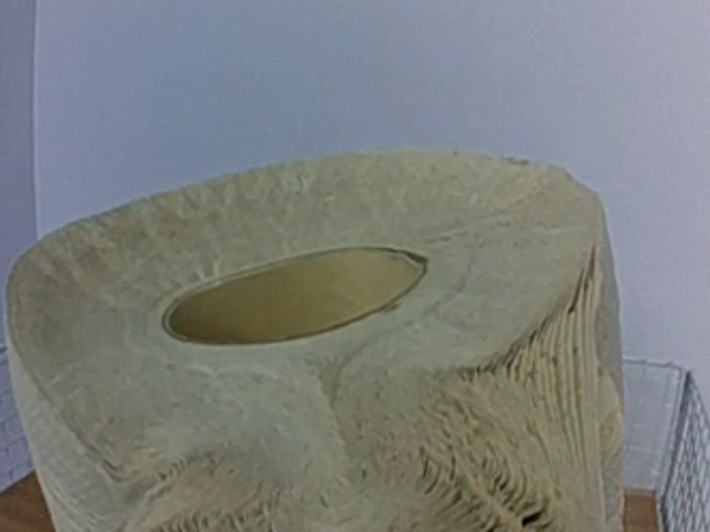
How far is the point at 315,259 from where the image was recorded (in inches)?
4.72

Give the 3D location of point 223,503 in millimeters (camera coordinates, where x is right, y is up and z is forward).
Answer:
(-12, -22, 66)

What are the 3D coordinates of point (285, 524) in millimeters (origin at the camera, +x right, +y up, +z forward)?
(-6, -23, 63)

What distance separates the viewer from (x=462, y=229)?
11.6 centimetres

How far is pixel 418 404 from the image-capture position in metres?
0.074

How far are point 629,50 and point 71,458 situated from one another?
0.433 meters

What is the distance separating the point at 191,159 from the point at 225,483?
559mm

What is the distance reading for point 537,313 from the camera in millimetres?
87

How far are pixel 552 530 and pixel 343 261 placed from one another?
0.063 meters

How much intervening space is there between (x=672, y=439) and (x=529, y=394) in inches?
17.12

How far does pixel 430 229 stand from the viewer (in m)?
0.118

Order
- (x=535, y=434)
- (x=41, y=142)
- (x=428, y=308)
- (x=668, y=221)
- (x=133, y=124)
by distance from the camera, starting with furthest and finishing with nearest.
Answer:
1. (x=41, y=142)
2. (x=133, y=124)
3. (x=668, y=221)
4. (x=428, y=308)
5. (x=535, y=434)

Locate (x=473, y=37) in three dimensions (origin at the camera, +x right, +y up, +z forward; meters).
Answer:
(0.080, 0.153, 0.473)

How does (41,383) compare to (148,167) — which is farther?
(148,167)

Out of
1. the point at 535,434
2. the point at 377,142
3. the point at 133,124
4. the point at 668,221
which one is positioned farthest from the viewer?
the point at 133,124

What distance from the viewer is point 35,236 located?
2.379 ft

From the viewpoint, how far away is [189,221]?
12.5 cm

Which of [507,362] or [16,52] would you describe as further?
[16,52]

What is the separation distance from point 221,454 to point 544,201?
0.224ft

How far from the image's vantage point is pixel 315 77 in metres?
0.534

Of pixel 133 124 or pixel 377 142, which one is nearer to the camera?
pixel 377 142

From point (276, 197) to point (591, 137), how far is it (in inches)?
14.44

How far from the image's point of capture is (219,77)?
22.65 inches
